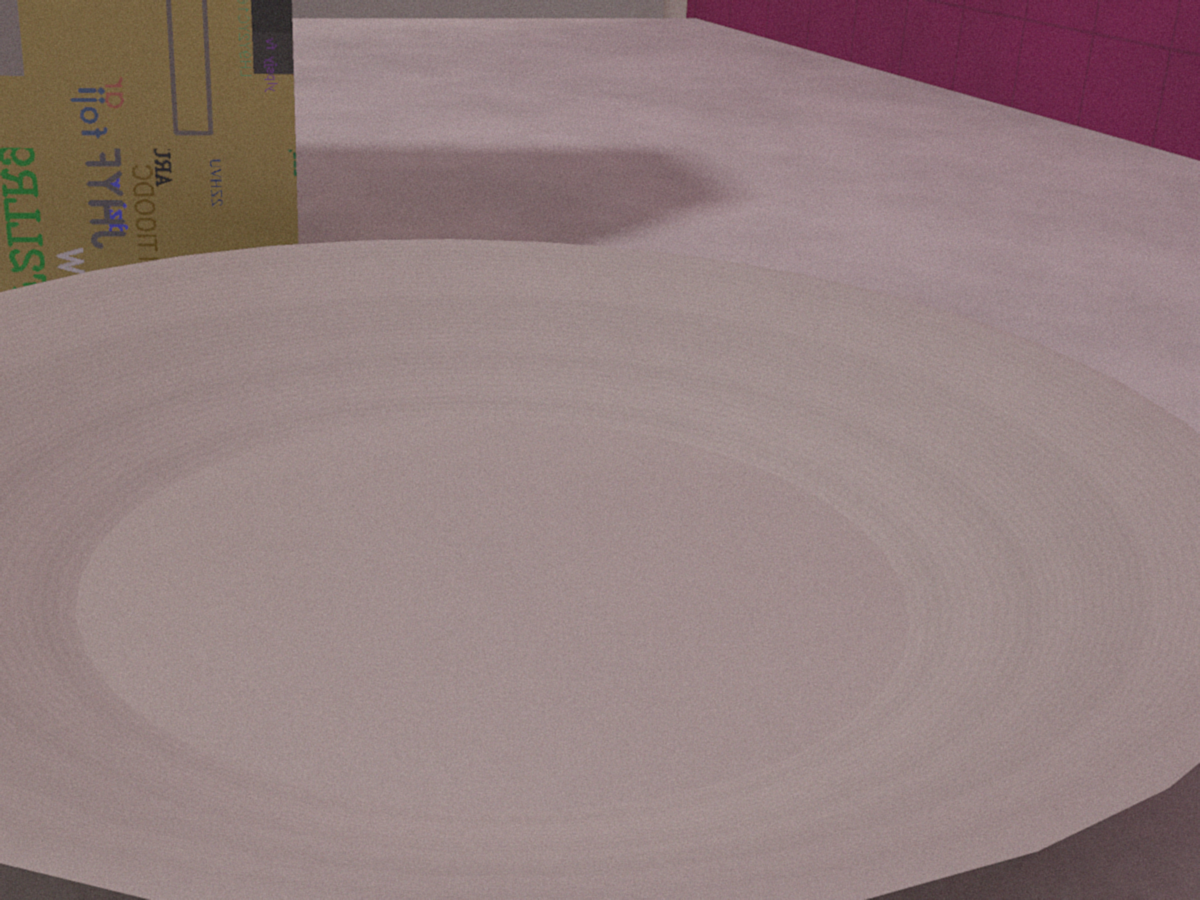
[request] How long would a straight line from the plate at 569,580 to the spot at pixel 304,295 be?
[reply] 9.0 cm
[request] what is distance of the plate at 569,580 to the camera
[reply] 19.8 cm
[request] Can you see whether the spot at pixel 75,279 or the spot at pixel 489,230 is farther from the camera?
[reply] The spot at pixel 489,230
